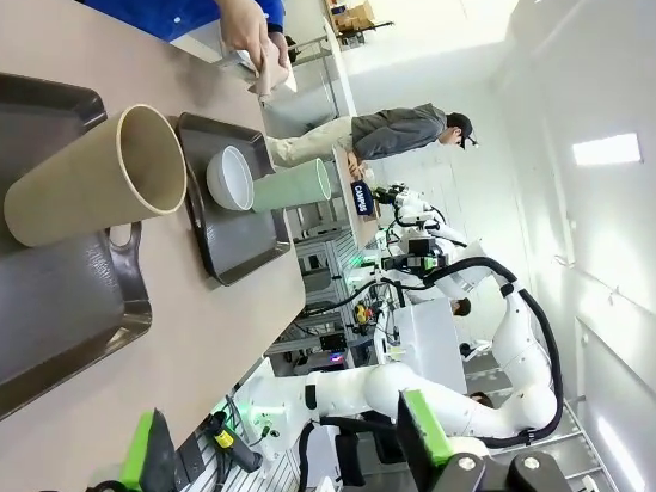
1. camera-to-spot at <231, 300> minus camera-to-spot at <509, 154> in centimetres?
-374
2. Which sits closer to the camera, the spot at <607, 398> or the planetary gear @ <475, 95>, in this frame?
Not in view
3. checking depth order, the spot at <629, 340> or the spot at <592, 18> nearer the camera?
spot at <592, 18>
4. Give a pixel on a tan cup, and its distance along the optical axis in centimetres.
<92, 196>, 28 centimetres
